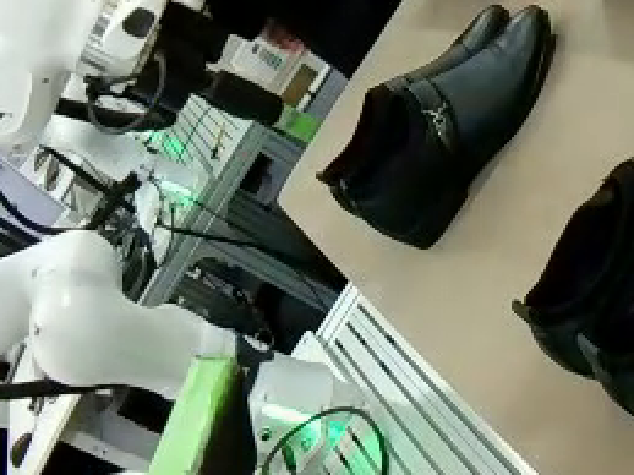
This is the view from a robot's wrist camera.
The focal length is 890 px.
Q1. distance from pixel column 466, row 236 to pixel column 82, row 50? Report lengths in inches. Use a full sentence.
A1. Going straight from pixel column 466, row 236 to pixel column 82, row 50 covers 15.0 inches.

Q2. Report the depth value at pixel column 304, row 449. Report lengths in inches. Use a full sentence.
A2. In camera coordinates, pixel column 304, row 449 has a depth of 43.4 inches.

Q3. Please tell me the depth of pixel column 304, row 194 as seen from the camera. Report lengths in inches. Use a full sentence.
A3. Pixel column 304, row 194 lies at roughly 46.6 inches from the camera.

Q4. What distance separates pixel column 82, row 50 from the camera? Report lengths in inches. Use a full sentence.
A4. The depth at pixel column 82, row 50 is 28.8 inches.

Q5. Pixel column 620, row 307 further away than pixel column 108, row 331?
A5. Nope

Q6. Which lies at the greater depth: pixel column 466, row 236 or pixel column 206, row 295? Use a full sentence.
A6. Between pixel column 466, row 236 and pixel column 206, row 295, the object deeper in the scene is pixel column 206, row 295.

